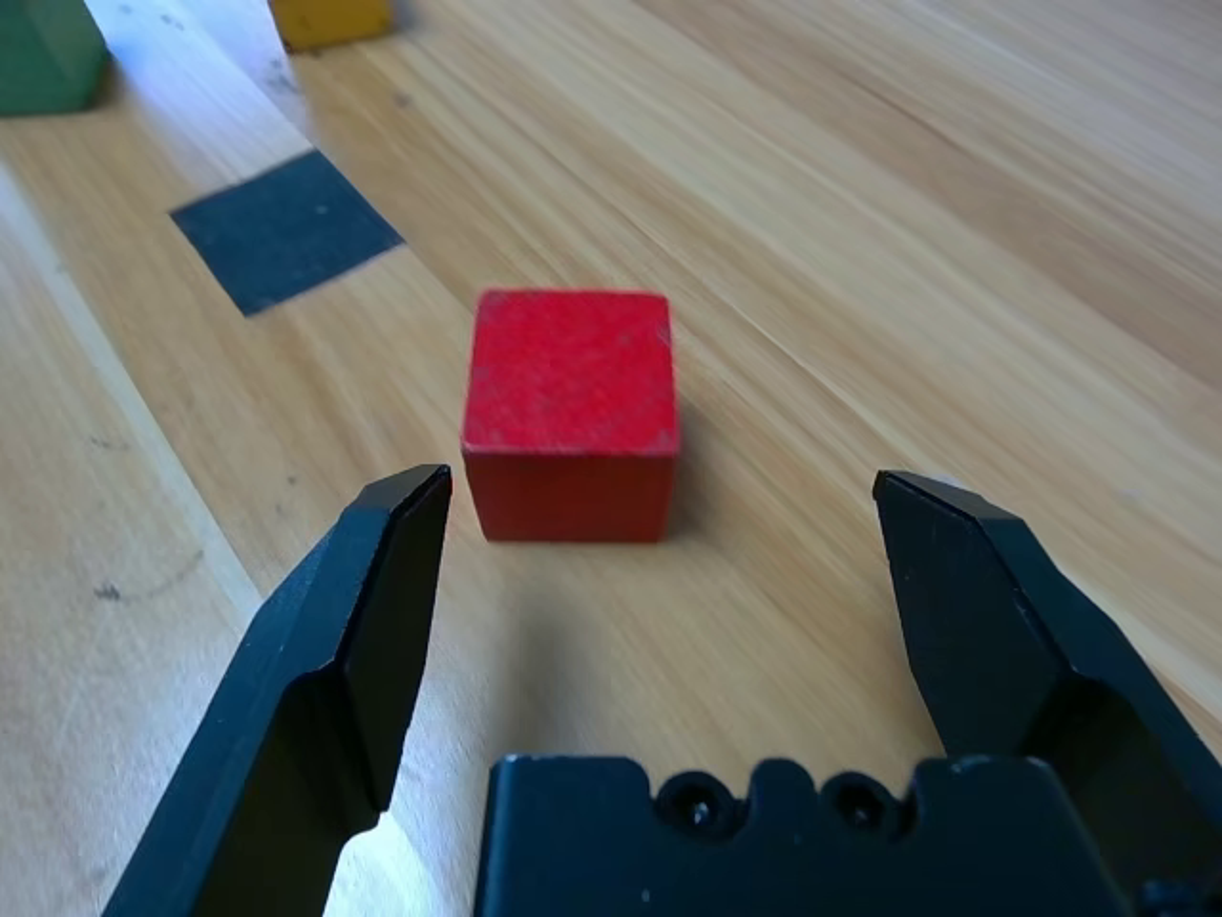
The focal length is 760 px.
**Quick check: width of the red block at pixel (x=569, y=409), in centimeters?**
About 3.9 cm.

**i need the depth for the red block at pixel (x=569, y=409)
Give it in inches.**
Around 5.4 in.

